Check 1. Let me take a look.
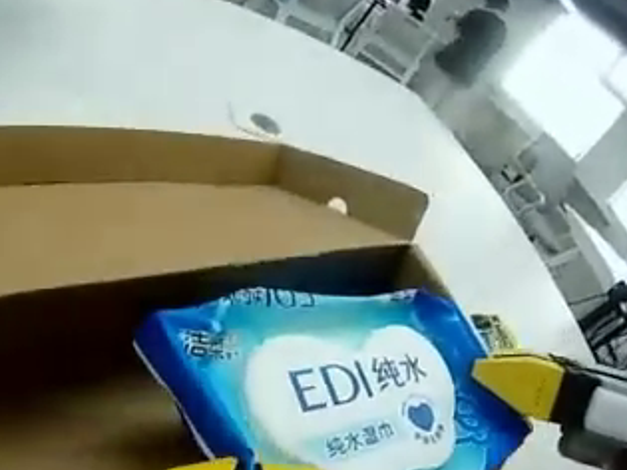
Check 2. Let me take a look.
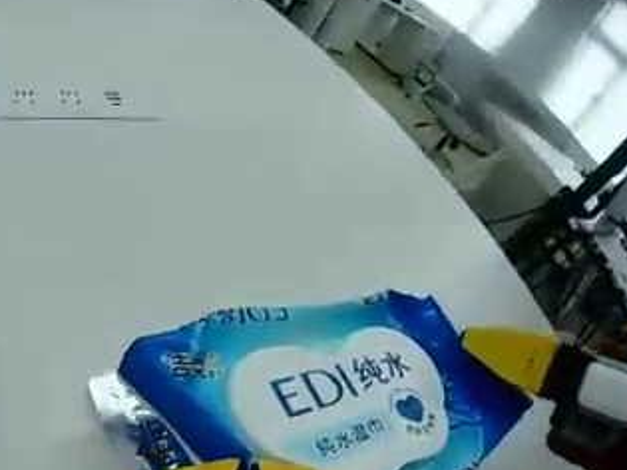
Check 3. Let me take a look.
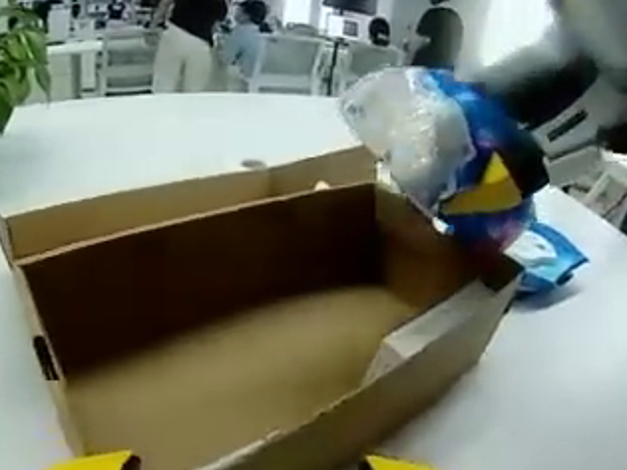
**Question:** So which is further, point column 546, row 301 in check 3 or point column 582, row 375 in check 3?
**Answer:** Point column 546, row 301 in check 3.

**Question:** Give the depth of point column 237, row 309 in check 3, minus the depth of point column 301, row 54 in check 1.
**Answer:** -508 mm.

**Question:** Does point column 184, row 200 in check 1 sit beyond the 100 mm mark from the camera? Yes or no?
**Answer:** Yes.

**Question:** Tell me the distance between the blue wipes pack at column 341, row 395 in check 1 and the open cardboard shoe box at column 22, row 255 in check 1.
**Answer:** 137 mm.

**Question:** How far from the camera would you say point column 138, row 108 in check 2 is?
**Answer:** 351 mm.

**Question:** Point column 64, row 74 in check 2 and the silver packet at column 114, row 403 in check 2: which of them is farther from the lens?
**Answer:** Point column 64, row 74 in check 2.

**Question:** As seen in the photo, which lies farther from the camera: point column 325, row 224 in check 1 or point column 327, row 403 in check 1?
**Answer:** Point column 325, row 224 in check 1.

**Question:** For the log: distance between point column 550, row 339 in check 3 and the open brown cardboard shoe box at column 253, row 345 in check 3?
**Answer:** 282 mm.

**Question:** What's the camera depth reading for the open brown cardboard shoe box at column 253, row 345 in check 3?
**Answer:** 289 mm.

